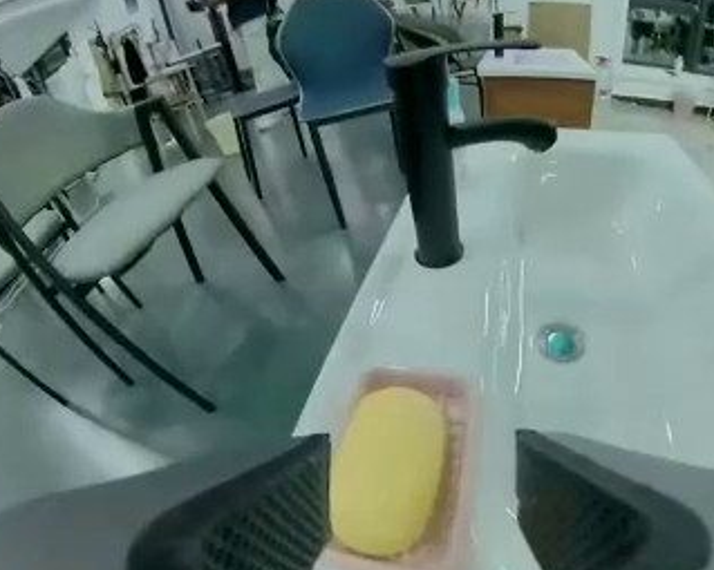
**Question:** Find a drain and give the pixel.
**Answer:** (558, 340)

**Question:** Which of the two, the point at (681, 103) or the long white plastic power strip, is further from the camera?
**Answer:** I don't see the long white plastic power strip anywhere in the frame.

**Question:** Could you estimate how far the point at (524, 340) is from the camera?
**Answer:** That's 35.2 centimeters.

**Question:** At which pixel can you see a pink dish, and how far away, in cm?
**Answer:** (455, 414), 18.8 centimeters

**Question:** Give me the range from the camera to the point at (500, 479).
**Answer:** 16.3 centimeters or so.

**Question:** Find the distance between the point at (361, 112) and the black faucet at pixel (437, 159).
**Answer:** Roughly 92.7 centimeters.

